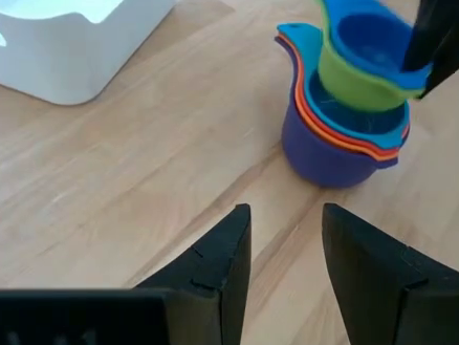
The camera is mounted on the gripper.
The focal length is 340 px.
Sorting detections by x descending, would the green cup seen at (358, 86) come before or after an object sitting exactly at the image centre?
Before

If the items were numbered upward starting from the bottom of the picture, which of the dark blue cup seen at (331, 153) or the green cup seen at (358, 86) gets the smaller number?
The dark blue cup

Compared with panning right, does panning the camera left carry more or less chance of the dark blue cup seen at (331, 153) blocking the middle of the view?
Less

